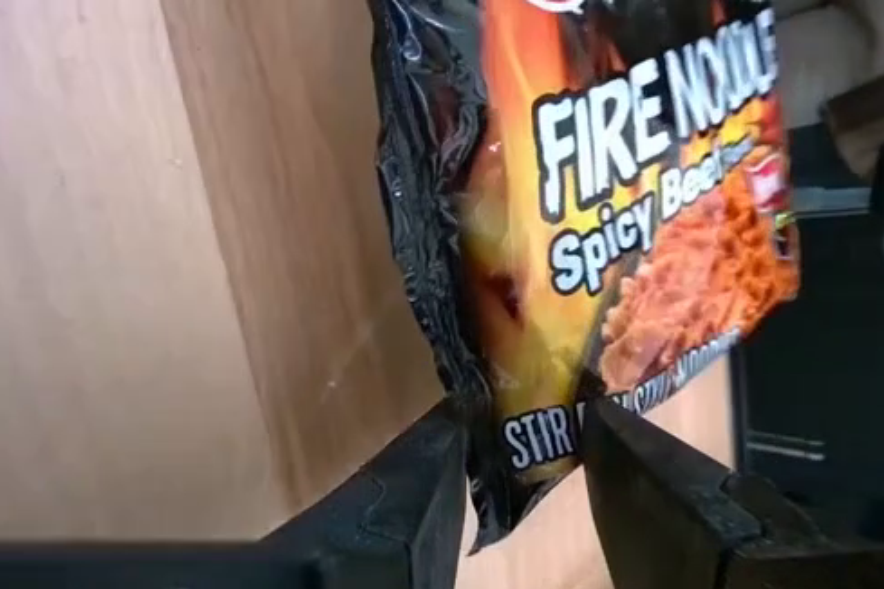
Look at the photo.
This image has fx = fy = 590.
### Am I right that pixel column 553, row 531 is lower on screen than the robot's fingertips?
Yes.

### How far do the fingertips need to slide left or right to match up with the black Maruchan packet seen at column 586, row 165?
About 9 mm to the right, I think.

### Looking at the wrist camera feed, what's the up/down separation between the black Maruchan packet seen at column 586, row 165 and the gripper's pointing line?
The black Maruchan packet seen at column 586, row 165 is 47 mm up.

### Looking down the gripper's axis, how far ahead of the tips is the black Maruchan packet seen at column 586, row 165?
9 mm forward.

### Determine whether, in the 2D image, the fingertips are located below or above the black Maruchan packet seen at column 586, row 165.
In the 2D image, the fingertips are below the black Maruchan packet seen at column 586, row 165.

